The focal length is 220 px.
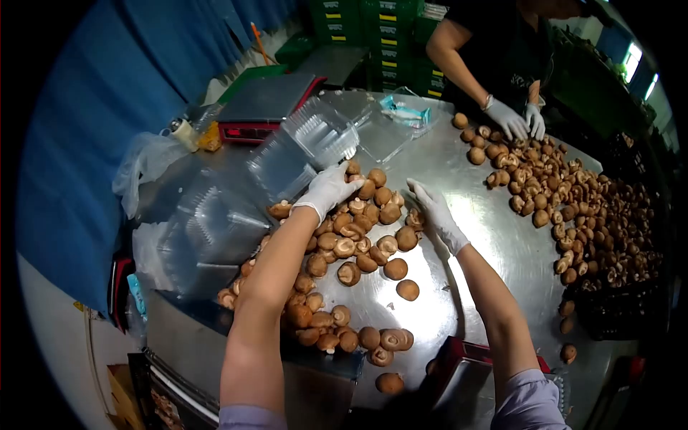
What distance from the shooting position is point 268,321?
228 mm

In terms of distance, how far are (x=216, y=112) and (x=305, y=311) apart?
2.303 feet

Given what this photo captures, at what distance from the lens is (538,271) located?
413 mm

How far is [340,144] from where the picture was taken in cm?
48.6

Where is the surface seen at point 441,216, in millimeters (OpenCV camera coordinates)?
(173, -8, 399)

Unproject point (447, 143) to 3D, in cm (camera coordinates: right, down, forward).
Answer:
(27.9, -22.4, 57.4)

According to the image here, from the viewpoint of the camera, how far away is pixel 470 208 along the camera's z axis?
49.5 centimetres

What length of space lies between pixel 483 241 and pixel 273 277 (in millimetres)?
469

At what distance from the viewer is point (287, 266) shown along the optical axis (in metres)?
0.280

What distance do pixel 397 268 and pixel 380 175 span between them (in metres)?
0.223

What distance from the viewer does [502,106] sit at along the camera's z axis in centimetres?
46.7

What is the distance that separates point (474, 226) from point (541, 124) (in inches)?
18.94

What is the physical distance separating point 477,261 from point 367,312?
25.2 centimetres

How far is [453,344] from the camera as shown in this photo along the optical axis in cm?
37.0

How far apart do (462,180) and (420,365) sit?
470 millimetres

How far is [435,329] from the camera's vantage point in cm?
41.9

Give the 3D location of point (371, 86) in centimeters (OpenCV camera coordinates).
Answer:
(15.3, -104.1, 148.0)

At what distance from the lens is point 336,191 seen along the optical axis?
395 millimetres
